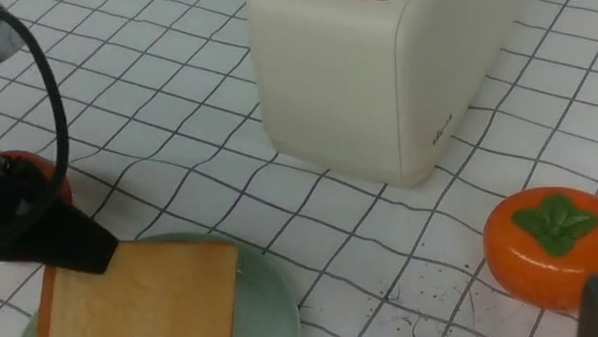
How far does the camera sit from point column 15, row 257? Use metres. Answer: About 0.464 m from the camera.
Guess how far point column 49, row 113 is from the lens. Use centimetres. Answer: Close to 79.0 cm.
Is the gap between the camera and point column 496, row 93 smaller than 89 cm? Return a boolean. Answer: true
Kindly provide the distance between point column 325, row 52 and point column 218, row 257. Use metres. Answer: Approximately 0.148 m.
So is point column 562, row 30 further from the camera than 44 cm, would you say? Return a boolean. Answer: true
